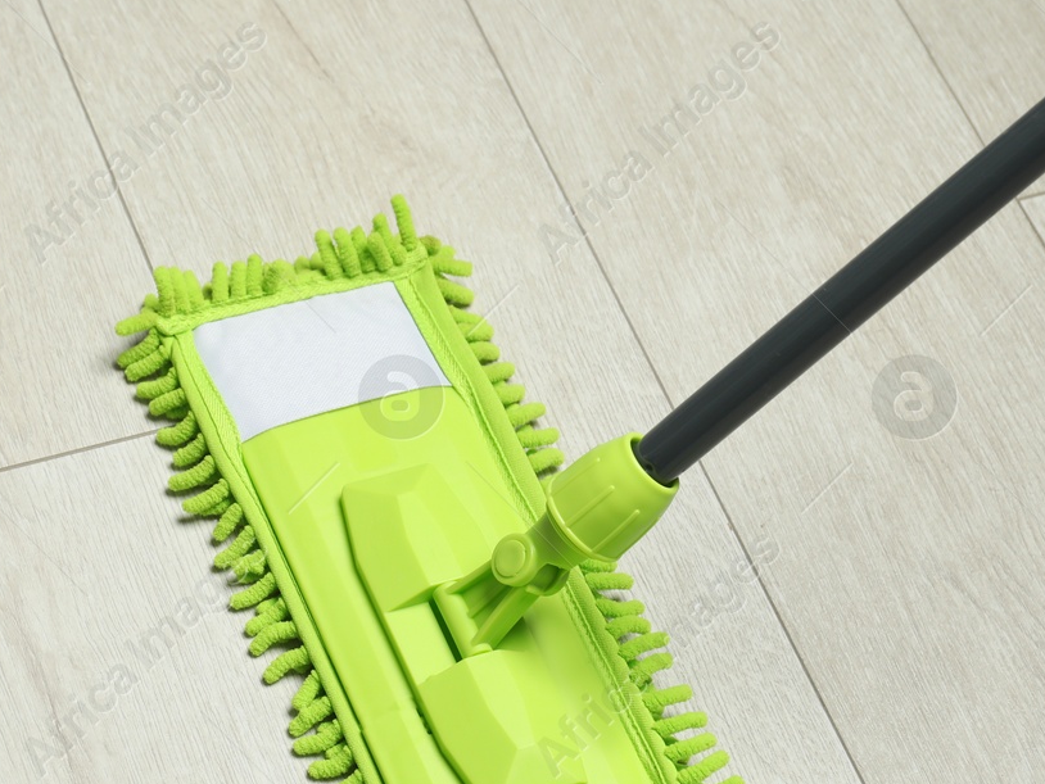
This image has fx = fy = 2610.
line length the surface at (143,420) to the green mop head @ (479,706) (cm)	21.0
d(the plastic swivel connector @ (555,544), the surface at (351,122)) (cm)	31.4
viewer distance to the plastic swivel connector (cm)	100.3
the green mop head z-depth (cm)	104.2
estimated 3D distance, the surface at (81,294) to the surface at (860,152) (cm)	39.6
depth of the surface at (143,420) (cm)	114.5
